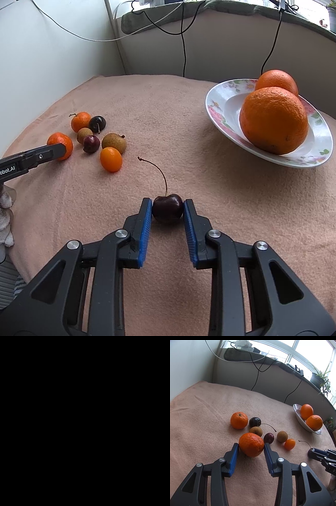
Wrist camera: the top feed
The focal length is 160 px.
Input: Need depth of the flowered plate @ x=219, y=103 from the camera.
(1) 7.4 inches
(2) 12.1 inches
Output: (1) 7.4 inches
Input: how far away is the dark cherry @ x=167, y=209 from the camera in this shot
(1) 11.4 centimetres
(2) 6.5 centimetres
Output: (1) 11.4 centimetres
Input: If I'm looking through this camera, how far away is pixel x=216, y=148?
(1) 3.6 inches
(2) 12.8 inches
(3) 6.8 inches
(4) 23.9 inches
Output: (3) 6.8 inches
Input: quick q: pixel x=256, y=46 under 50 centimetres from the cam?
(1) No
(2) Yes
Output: (2) Yes
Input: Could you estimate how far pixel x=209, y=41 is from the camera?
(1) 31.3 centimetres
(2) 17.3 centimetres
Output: (1) 31.3 centimetres
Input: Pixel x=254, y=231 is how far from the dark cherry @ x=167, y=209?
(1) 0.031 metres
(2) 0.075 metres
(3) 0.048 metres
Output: (2) 0.075 metres
